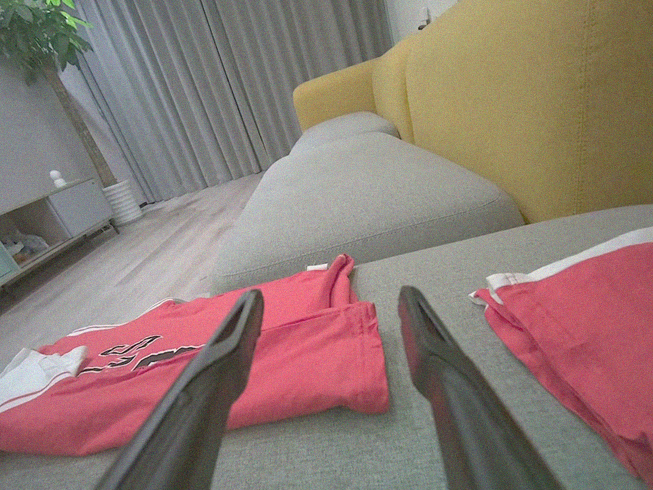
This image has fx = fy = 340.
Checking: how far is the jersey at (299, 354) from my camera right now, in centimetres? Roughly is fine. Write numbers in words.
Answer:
twenty-two centimetres
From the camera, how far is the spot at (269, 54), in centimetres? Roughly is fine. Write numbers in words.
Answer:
three hundred twenty-six centimetres
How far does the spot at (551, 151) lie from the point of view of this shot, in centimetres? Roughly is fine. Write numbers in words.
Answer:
forty-eight centimetres
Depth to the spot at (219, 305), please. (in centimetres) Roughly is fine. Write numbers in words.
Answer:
thirty-eight centimetres
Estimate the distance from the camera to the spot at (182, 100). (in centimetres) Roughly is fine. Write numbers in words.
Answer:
three hundred forty-three centimetres
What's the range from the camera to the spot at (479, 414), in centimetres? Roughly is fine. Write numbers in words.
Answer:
six centimetres
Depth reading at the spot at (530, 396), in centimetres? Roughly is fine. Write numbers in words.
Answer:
seventeen centimetres
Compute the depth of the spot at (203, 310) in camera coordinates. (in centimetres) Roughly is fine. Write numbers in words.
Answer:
thirty-eight centimetres
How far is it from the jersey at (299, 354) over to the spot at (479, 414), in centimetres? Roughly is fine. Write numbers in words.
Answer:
seventeen centimetres
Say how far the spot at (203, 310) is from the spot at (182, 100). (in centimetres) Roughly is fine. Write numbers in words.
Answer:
three hundred sixty-four centimetres
